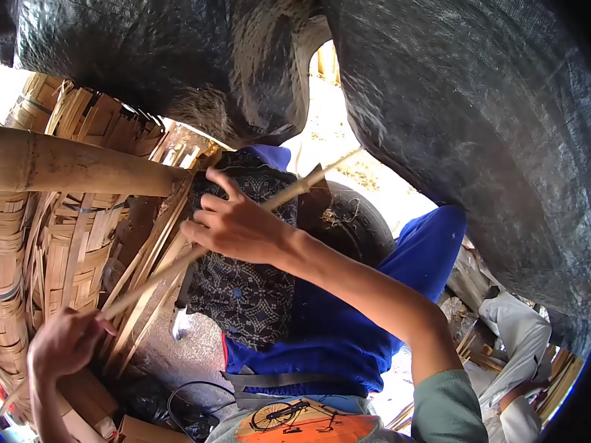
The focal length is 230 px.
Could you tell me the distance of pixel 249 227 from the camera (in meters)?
0.251

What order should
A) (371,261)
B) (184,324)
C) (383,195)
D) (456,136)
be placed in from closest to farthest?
1. (456,136)
2. (184,324)
3. (371,261)
4. (383,195)

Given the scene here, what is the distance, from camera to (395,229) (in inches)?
35.36

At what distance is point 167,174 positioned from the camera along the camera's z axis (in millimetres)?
443

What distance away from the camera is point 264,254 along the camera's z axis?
0.863 ft

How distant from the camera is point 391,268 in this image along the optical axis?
44.2cm

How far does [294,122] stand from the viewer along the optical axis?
64.6cm

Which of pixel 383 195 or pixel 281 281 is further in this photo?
pixel 383 195

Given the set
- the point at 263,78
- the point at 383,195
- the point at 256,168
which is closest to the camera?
the point at 256,168

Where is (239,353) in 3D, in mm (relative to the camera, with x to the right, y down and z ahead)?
(-100, 252, 370)

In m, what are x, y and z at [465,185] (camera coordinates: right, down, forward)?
(0.372, -0.070, 0.385)

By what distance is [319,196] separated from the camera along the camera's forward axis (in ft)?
2.103

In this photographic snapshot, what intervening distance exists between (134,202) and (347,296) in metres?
0.659

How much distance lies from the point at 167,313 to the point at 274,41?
0.792 meters

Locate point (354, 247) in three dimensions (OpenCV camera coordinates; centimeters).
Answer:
(19.4, 8.6, 72.2)

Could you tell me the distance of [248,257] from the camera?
26.0 cm

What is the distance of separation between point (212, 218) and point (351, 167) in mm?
845

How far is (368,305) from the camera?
263 millimetres

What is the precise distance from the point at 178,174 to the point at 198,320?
38.9 centimetres

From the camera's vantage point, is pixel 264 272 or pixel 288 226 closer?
pixel 288 226

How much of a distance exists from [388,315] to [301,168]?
92.9 cm

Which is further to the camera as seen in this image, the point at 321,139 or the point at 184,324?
the point at 321,139

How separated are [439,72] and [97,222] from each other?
713mm
